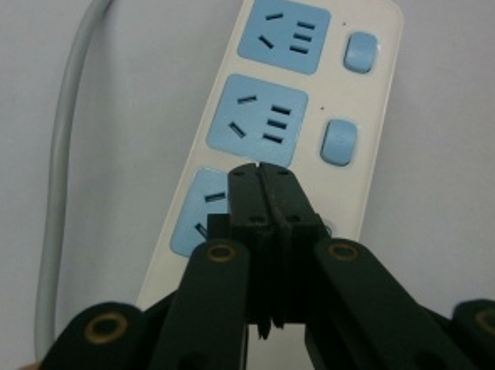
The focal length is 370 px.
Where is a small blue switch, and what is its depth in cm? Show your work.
Location: (340, 130)
Endpoints: (335, 163), (343, 122)
Apparent span = √((343 - 335)² + (163 - 122)²) = 42 px
True span ≈ 1.7 cm
Distance = focal length · true span / apparent span = 370 · 1.7 / 42 = 15.0 cm
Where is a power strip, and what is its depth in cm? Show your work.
Location: (295, 113)
Endpoints: (198, 130), (368, 188)
Apparent span = √((368 - 198)² + (188 - 130)²) = 180 px
True span ≈ 7.1 cm
Distance = focal length · true span / apparent span = 370 · 7.1 / 180 = 14.6 cm
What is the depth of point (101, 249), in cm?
16.6
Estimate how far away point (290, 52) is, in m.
0.155
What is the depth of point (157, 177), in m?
0.174
